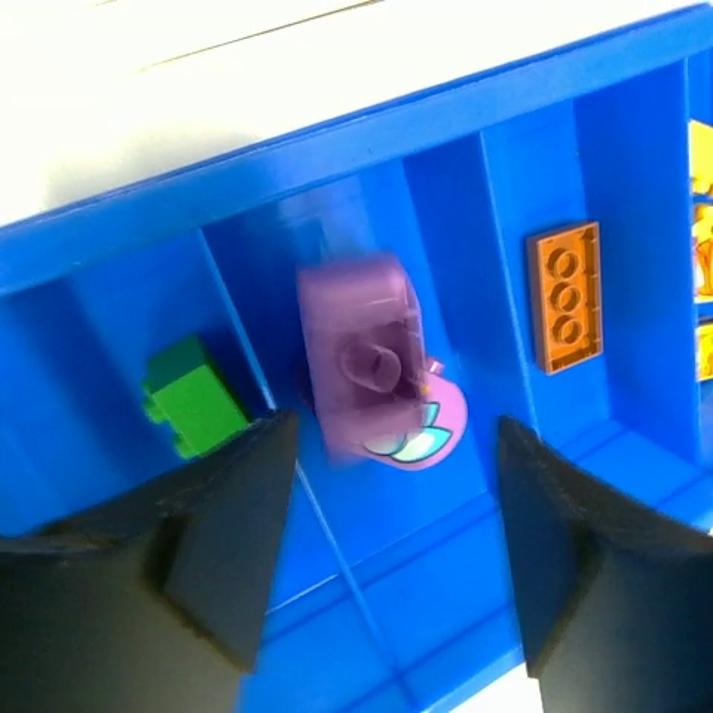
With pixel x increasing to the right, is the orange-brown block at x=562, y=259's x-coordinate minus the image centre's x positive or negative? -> positive
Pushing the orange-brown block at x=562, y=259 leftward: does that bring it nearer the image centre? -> yes
